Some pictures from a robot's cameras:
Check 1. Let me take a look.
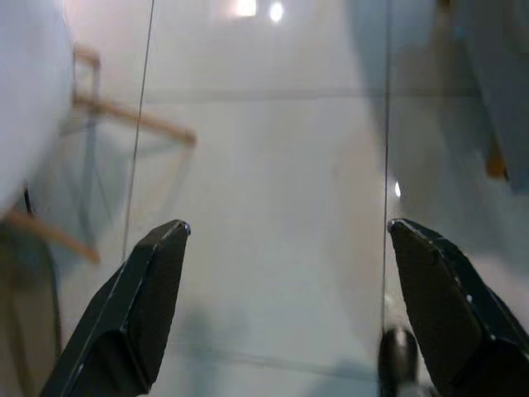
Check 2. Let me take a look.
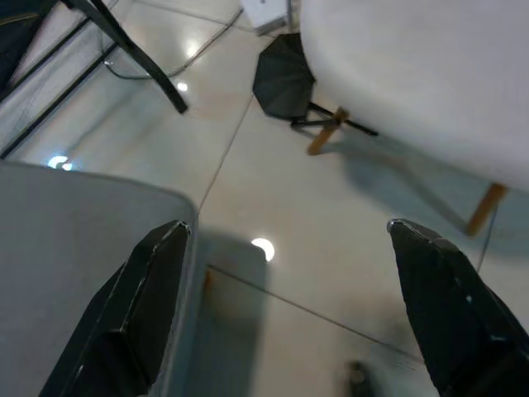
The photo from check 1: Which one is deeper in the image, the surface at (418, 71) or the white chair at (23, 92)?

the surface at (418, 71)

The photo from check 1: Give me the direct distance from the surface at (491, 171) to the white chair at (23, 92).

77.2 centimeters

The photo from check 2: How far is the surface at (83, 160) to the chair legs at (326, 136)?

64.7 centimeters

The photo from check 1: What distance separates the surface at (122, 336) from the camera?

6.6 centimeters

